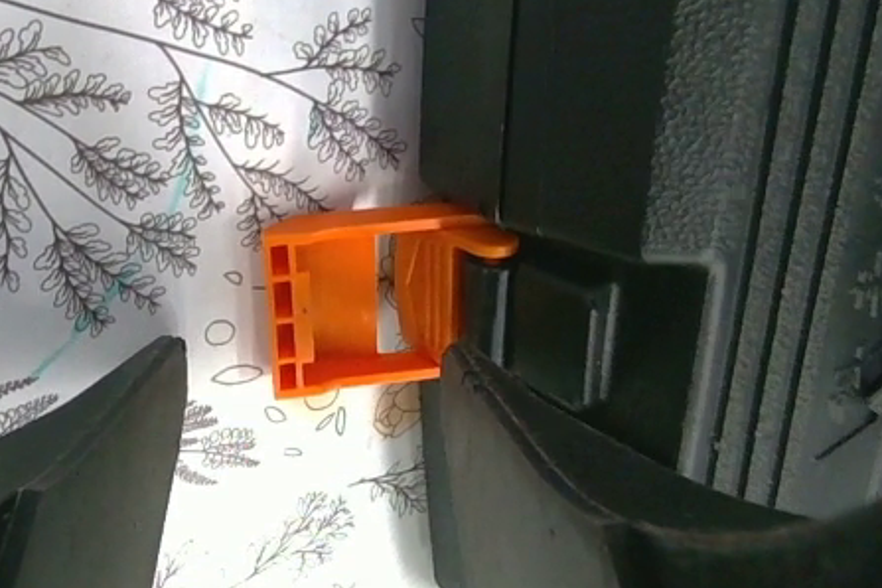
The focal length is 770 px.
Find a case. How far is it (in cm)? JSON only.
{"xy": [719, 70], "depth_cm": 10.6}
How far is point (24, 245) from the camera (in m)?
0.129
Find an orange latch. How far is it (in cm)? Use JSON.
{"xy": [354, 296], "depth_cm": 16.2}
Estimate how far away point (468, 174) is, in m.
0.144
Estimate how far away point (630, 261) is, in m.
0.128
